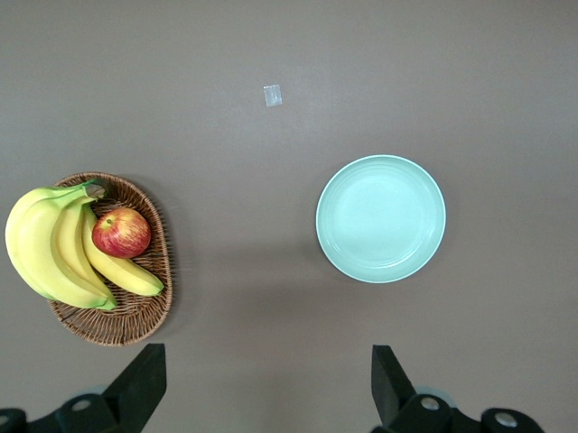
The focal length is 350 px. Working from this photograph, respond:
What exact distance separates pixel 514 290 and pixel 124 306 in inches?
25.31

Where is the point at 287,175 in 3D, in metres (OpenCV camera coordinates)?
(-0.007, -0.070, 0.548)

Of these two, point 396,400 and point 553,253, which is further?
point 553,253

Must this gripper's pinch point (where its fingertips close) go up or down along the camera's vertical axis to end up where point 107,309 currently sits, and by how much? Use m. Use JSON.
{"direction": "down", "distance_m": 0.075}

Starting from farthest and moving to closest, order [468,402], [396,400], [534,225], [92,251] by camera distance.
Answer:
[468,402]
[534,225]
[92,251]
[396,400]

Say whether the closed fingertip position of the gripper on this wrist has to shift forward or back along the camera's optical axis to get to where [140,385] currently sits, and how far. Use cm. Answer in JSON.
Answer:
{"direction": "back", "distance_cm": 3.9}

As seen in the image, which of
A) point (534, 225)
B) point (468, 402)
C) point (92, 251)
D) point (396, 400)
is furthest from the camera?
point (468, 402)

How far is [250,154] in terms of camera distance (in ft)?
1.786

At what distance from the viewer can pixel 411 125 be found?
53.4 centimetres

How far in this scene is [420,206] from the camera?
545mm

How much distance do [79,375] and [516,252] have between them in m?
0.766

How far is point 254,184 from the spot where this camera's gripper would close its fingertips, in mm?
407

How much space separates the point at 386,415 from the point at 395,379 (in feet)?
0.049

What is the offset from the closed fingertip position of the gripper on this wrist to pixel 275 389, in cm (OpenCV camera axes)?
(-1.9, 23.0, 43.7)

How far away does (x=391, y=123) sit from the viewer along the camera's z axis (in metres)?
0.534

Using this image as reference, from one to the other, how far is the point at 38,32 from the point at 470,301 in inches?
31.30

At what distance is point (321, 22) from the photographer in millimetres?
514

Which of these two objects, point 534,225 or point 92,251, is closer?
point 92,251

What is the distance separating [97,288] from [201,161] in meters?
0.242

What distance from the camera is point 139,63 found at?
1.728 feet

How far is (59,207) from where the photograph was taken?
18.34 inches

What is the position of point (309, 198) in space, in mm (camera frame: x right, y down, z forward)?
(27, -35, 552)

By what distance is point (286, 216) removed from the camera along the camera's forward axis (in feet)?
1.829

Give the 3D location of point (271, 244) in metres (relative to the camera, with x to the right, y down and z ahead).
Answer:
(-0.033, 0.038, 0.564)

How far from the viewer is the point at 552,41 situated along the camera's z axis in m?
0.511

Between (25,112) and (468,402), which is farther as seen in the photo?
(468,402)

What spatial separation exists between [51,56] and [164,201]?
27.6cm
